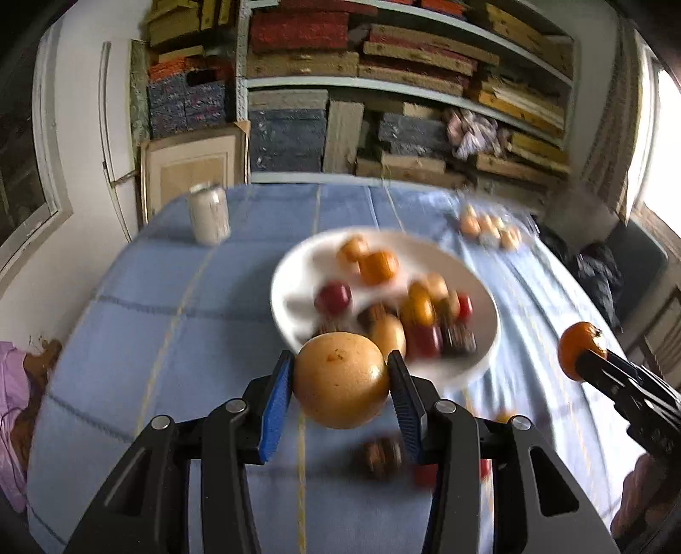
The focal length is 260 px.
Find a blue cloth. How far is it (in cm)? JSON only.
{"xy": [175, 330], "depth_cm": 25.2}
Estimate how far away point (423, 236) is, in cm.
43.9
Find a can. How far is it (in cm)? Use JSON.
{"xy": [209, 214], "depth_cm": 34.5}
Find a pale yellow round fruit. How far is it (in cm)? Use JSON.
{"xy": [341, 383], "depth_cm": 9.7}
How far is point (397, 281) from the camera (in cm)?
33.3
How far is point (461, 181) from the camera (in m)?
1.253
